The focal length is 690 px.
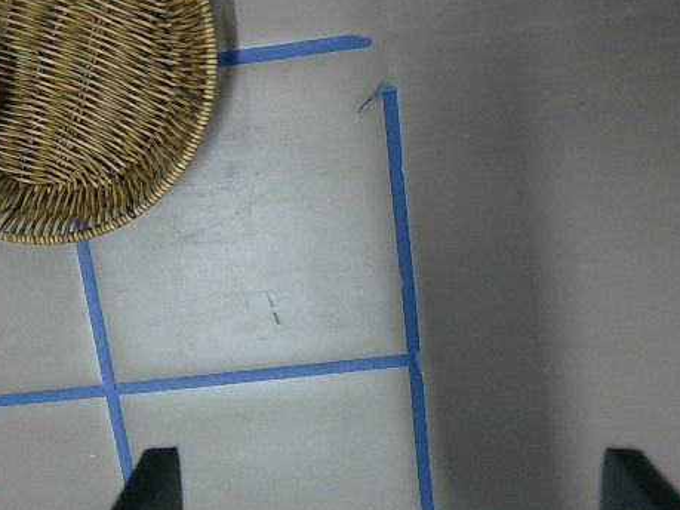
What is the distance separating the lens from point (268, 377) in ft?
1.760

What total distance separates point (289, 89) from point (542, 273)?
22.7 cm

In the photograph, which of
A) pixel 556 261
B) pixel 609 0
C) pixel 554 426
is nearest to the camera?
pixel 609 0

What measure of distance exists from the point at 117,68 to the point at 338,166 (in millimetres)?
166

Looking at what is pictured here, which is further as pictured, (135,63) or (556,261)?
(556,261)

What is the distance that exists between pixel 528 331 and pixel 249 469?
0.244m

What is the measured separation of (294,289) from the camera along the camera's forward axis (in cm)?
51.8

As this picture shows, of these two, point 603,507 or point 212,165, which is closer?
point 603,507

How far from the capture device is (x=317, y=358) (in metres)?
0.532

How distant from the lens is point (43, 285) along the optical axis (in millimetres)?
518

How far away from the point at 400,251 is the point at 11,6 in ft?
1.044

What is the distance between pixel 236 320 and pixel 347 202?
0.124m

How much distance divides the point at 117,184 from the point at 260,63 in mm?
130

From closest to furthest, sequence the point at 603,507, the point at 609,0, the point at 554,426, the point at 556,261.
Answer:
the point at 603,507 < the point at 609,0 < the point at 556,261 < the point at 554,426

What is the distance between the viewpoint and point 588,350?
20.78 inches

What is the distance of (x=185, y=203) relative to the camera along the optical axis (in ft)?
1.644

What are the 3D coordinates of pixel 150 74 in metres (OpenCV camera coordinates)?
(-0.130, -0.123, 0.470)

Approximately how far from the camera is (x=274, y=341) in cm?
52.8

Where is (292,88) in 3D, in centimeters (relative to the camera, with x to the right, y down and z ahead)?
(-3.3, -11.6, 47.9)

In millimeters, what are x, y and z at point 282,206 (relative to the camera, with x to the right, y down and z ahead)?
(-42, -35, 501)

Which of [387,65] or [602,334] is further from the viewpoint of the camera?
[602,334]

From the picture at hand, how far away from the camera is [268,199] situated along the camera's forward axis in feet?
1.640

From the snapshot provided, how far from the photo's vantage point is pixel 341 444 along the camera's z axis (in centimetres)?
55.0
